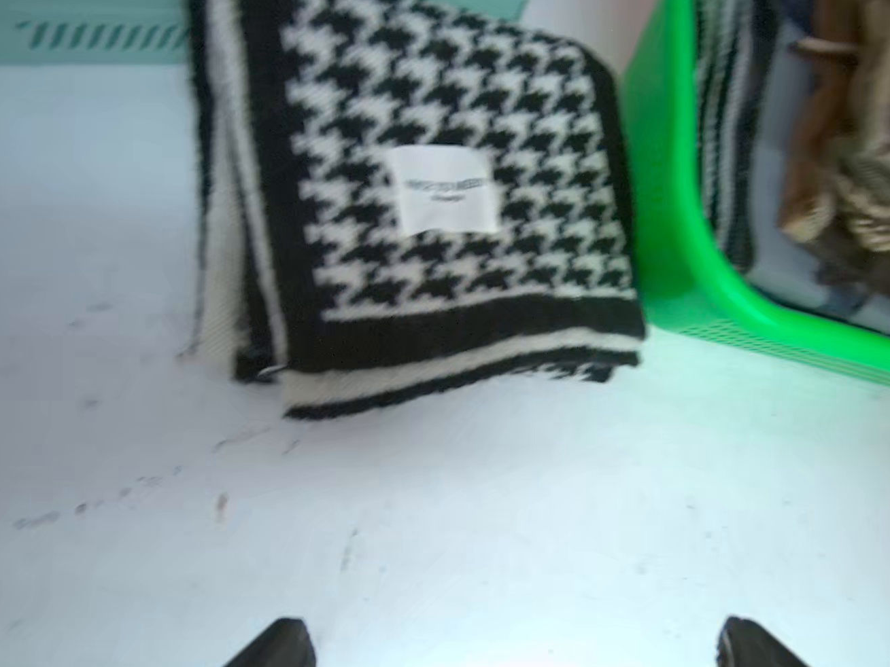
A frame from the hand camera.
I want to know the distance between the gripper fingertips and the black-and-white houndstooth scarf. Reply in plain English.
The gap from the gripper tips to the black-and-white houndstooth scarf is around 18.2 cm.
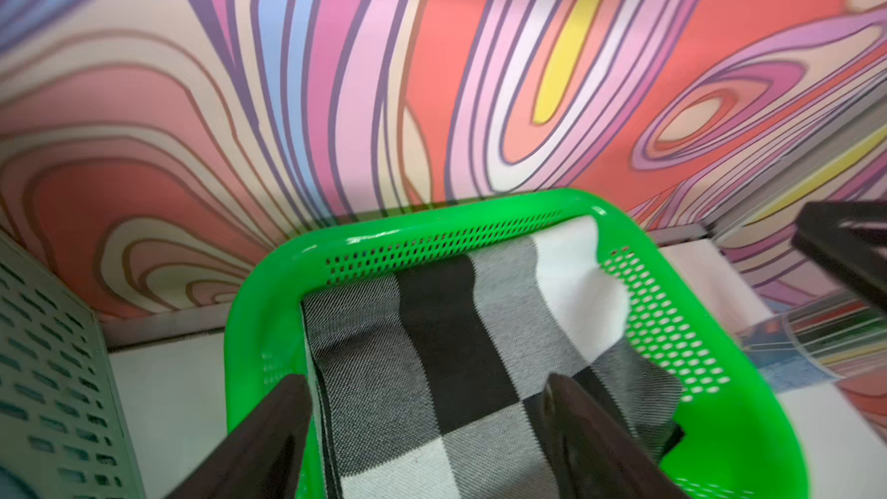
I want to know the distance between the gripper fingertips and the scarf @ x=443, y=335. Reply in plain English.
The gap from the gripper tips to the scarf @ x=443, y=335 is around 21.6 cm.
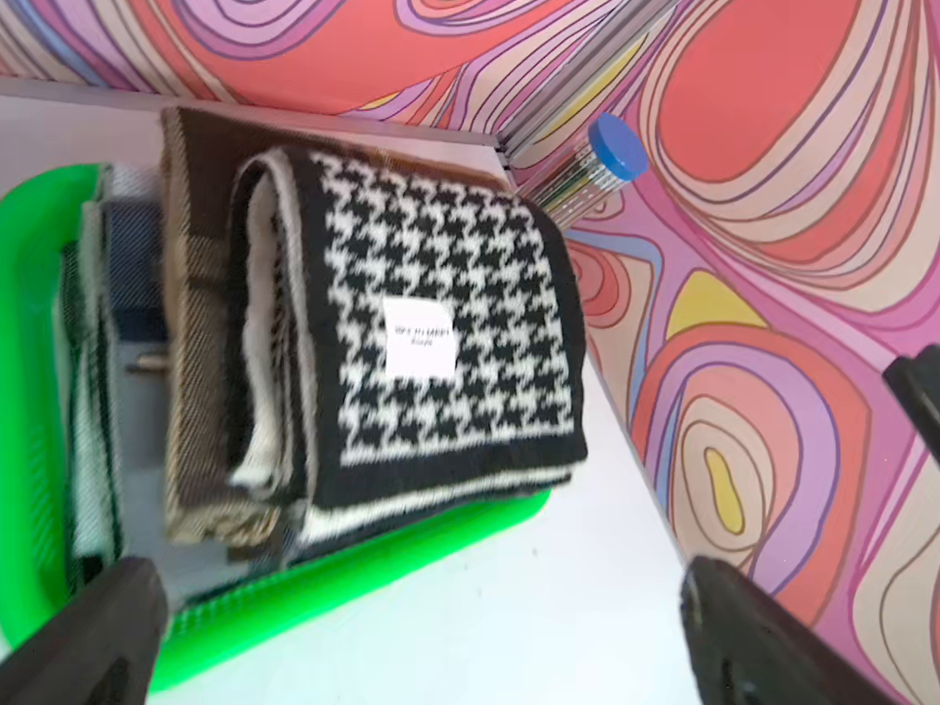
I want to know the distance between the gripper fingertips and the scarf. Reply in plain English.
The gap from the gripper tips to the scarf is around 22.0 cm.
